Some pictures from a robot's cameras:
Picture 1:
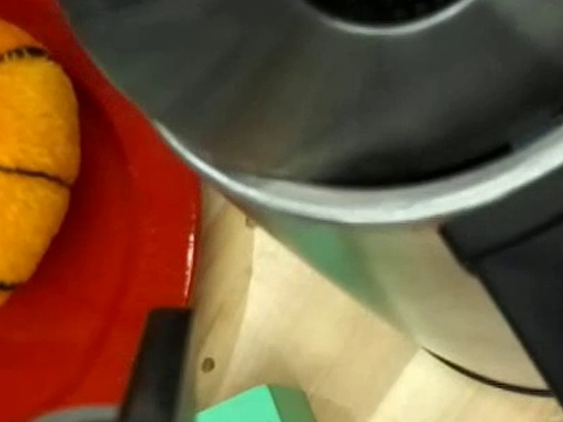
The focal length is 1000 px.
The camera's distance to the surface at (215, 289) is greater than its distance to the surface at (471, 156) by 26.1 centimetres.
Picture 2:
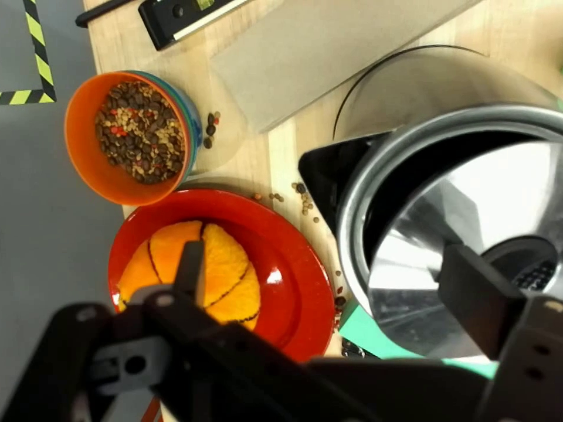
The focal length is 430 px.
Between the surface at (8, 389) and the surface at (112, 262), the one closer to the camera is the surface at (112, 262).
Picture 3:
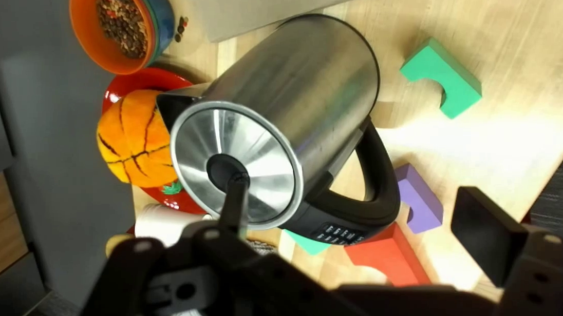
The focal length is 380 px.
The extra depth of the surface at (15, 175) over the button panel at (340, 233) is 238.4 centimetres.
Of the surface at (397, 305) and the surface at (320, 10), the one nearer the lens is the surface at (397, 305).
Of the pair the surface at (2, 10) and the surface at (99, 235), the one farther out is the surface at (99, 235).
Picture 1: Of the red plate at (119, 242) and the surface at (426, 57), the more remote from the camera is the red plate at (119, 242).
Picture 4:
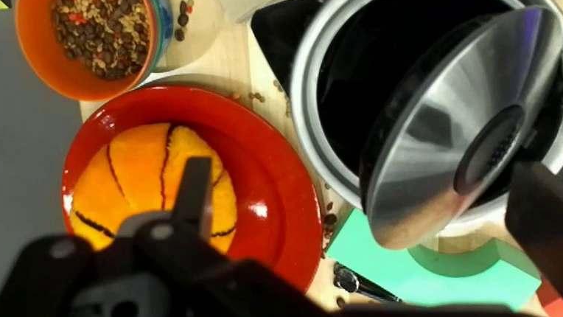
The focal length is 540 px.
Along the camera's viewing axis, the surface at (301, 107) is 23.8 centimetres out.
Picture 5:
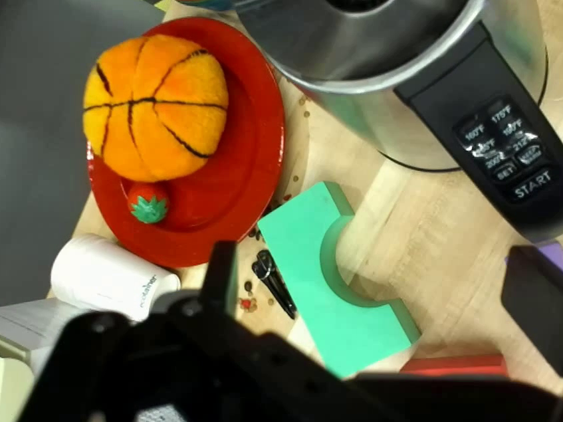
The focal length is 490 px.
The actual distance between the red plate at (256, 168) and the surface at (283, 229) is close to 7.2 centimetres.
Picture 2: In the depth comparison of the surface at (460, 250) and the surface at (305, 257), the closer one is the surface at (460, 250).
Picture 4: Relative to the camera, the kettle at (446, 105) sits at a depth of 16.7 centimetres.
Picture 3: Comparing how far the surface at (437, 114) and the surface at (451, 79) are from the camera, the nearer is the surface at (451, 79).
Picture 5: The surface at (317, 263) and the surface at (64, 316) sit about 27.8 centimetres from each other.
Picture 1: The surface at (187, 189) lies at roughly 41.1 centimetres from the camera.
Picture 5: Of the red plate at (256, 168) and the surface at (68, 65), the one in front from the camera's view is the red plate at (256, 168).
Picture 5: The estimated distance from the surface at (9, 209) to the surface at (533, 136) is 236.2 centimetres.
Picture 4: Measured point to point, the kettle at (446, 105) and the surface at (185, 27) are 34.0 centimetres apart.
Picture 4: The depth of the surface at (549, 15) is 17.9 centimetres.
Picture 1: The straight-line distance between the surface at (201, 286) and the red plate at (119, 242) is 4.1 centimetres.
